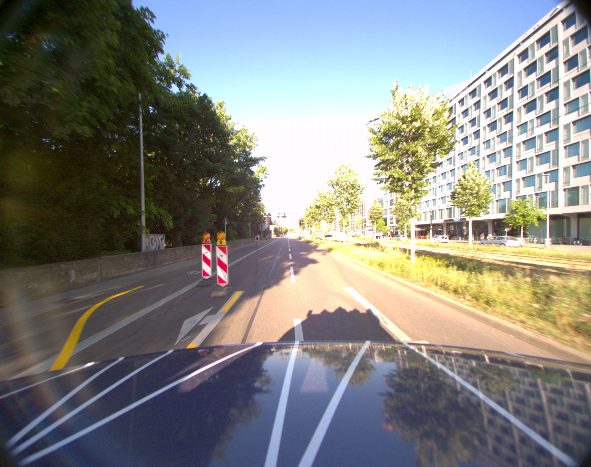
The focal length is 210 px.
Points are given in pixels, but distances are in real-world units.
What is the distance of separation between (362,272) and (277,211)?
45368 mm

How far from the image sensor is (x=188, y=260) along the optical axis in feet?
40.4

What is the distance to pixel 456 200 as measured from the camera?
1822cm

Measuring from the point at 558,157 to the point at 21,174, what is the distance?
49590 mm

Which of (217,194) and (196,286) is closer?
(196,286)

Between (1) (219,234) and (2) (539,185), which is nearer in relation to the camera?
(1) (219,234)

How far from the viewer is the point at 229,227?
915 inches

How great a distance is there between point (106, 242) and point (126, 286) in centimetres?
396

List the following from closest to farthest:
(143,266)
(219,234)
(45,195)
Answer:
(45,195) < (143,266) < (219,234)

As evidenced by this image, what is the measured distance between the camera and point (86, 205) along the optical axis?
7190 mm

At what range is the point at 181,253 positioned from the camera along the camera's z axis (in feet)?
37.8

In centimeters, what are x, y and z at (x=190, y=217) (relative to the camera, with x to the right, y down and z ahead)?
(-642, -98, 1286)

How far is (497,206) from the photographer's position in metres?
36.6

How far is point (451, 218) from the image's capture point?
4653 centimetres

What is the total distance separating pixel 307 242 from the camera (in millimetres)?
33549

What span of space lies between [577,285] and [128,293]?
12.3 meters

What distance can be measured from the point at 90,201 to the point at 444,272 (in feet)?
39.7

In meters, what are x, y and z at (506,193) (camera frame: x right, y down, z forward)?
(35.33, -6.64, 34.97)

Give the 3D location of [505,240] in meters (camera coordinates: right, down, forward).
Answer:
(23.30, 0.81, 23.07)

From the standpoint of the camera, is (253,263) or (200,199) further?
(200,199)

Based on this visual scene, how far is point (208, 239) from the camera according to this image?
59.0ft

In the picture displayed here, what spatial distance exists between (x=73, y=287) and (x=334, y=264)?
950cm

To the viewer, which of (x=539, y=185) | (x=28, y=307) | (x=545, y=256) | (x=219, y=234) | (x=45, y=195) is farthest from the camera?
(x=539, y=185)
